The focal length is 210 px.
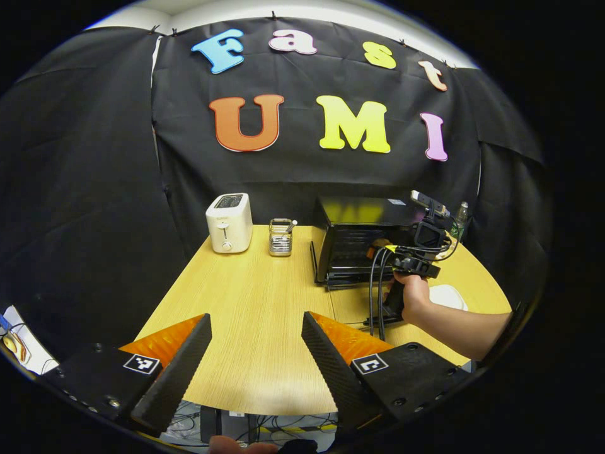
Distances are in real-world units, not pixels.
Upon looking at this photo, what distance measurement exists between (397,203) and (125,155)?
92.3cm

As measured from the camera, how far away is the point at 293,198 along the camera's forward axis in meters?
0.834

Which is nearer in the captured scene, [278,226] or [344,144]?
[278,226]

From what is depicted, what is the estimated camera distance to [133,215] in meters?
0.541

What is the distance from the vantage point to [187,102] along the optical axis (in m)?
0.576

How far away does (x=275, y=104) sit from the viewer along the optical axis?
26.97 inches

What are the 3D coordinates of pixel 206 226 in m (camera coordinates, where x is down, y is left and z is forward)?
(-0.006, 0.433, 0.838)

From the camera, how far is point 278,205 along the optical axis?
83.9 centimetres

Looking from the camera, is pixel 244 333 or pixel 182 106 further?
pixel 182 106

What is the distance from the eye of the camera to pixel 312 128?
0.749m

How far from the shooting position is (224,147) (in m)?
0.713

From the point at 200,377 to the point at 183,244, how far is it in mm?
788

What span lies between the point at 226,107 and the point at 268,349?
2.997 feet

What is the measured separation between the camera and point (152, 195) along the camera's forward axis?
0.625 metres

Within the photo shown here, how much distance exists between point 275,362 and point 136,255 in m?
0.674

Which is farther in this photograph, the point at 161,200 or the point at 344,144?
the point at 344,144

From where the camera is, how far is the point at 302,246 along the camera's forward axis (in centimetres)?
64.9

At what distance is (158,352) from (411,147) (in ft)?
3.491

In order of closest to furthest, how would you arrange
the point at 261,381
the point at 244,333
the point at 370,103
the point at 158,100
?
the point at 261,381, the point at 244,333, the point at 158,100, the point at 370,103

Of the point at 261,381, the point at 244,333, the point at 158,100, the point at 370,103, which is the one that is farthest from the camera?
the point at 370,103

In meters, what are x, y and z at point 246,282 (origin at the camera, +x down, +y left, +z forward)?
(0.158, 0.134, 0.467)

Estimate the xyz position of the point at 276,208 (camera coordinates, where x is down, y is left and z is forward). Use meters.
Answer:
(-0.089, 0.109, 0.842)

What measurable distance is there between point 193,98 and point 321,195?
0.724 metres
